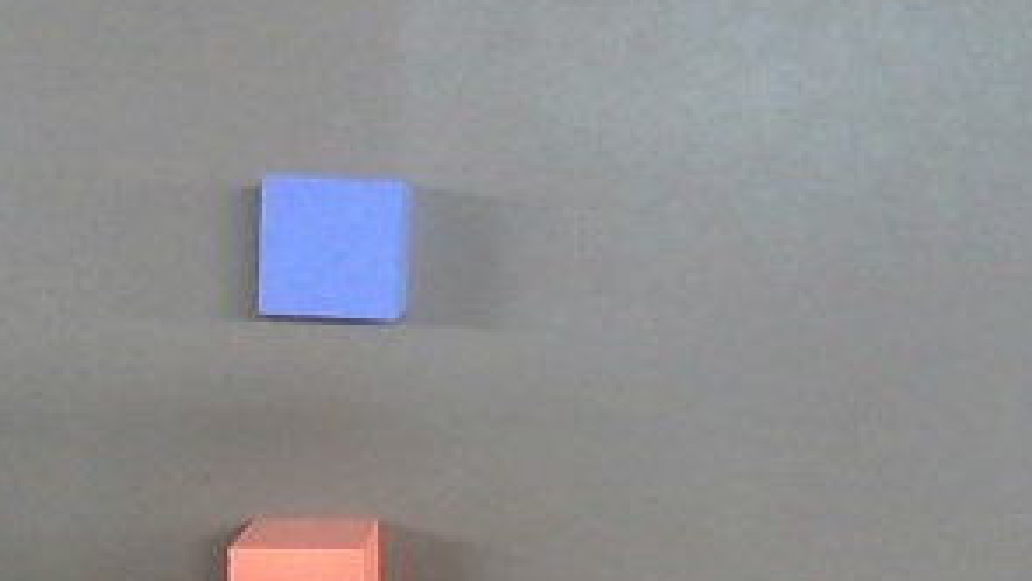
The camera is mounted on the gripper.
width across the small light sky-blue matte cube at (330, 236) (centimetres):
6.4
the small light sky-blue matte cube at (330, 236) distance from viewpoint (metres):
0.584
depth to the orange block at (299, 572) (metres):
0.614
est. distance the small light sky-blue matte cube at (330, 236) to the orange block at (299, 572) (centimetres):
15.2
